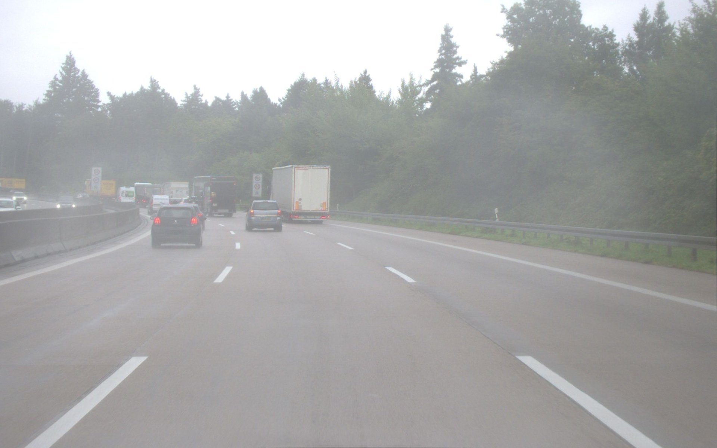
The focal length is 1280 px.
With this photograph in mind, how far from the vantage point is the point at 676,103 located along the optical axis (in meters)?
52.2

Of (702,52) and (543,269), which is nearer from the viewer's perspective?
(543,269)

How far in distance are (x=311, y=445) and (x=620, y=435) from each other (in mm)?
2043

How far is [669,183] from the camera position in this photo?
4849 centimetres

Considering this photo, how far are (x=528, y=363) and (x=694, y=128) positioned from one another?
141 feet

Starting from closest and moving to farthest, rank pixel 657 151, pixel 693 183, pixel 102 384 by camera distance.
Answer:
pixel 102 384 < pixel 693 183 < pixel 657 151

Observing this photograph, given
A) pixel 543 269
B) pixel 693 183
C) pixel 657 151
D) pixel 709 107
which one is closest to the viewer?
pixel 543 269

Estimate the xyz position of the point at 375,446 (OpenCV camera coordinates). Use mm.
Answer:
(121, 1433, 8132)

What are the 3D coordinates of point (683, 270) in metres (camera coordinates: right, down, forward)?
(7.42, 1.16, 29.02)

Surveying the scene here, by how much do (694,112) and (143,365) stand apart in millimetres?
45811

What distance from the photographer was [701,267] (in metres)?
29.7

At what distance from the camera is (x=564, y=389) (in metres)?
10.6

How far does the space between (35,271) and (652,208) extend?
97.3ft

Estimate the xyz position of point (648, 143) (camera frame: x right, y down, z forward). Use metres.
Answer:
(14.30, -3.71, 62.58)

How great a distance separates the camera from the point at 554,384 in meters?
10.9

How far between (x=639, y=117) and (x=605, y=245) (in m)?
24.7

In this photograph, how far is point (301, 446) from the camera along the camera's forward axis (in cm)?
805

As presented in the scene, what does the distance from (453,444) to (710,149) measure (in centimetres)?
4440

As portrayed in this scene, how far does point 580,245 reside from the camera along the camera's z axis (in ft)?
143

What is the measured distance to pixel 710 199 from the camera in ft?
143

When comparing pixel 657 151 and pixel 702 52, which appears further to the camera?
pixel 657 151

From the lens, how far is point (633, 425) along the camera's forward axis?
8.84 meters

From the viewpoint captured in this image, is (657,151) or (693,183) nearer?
(693,183)
